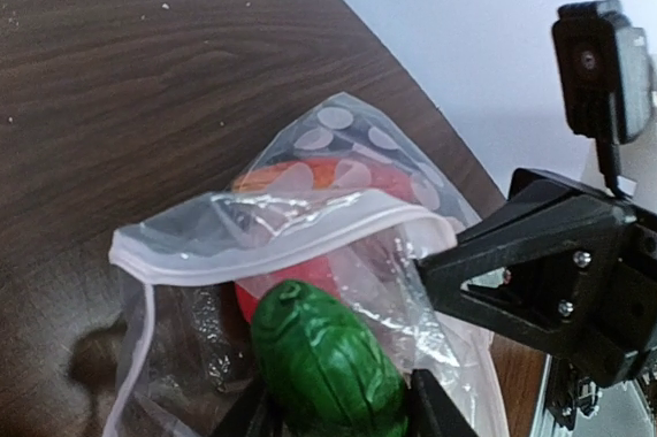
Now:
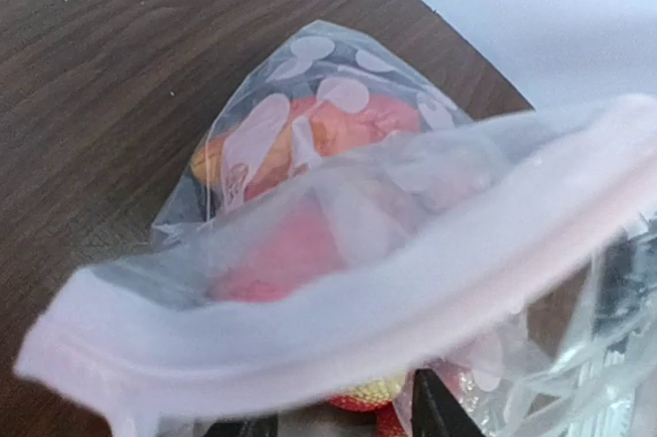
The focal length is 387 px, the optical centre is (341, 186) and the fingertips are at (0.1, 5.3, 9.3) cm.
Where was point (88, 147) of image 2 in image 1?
[146, 146]
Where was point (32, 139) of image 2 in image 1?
[99, 123]
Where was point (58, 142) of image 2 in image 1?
[121, 133]
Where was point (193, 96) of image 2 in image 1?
[239, 130]
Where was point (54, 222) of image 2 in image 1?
[106, 197]
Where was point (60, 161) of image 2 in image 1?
[121, 149]
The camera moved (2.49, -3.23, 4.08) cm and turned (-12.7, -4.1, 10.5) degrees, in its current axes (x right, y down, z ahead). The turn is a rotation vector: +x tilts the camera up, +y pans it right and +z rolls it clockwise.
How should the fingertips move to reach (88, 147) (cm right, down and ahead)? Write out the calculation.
In image 1: (146, 146)
Lens distortion: too large to triangulate
Depth by eye ≈ 18.1 cm
Right of the camera ≈ -13.9 cm
Down from the camera ≈ -2.1 cm
Offset = (right, down, depth) − fingertips = (-13.9, -2.1, 18.1) − (0.1, 5.3, 9.3) = (-14.0, -7.4, 8.8) cm
Between the fingers? no
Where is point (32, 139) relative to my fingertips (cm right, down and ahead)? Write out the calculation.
In image 1: (99, 123)
Lens distortion: too large to triangulate
Depth by eye ≈ 16.5 cm
Right of the camera ≈ -16.9 cm
Down from the camera ≈ -2.5 cm
Offset = (right, down, depth) − fingertips = (-16.9, -2.5, 16.5) − (0.1, 5.3, 9.3) = (-17.0, -7.8, 7.2) cm
Between the fingers? no
